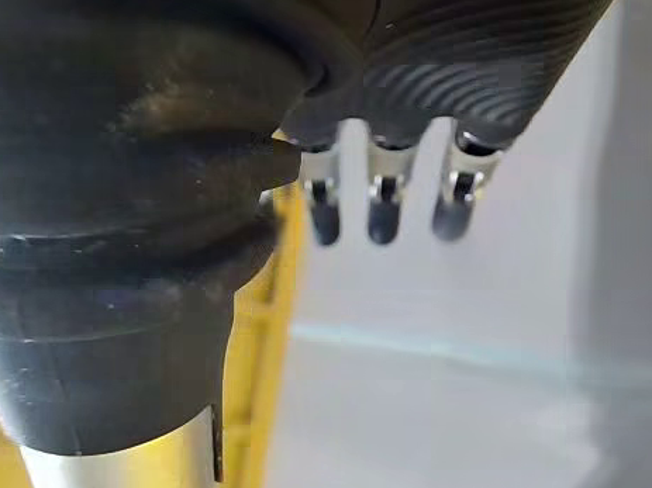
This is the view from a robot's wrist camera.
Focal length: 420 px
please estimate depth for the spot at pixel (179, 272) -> Approx. 6.2 cm.
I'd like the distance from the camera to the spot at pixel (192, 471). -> Approx. 7.6 cm.
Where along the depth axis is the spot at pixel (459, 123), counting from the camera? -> Approx. 9.8 cm.
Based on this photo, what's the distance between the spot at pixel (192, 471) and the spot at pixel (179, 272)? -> Approx. 4.0 cm.
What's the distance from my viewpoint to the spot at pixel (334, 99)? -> Approx. 8.5 cm.
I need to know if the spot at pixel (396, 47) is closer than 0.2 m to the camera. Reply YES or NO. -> YES.
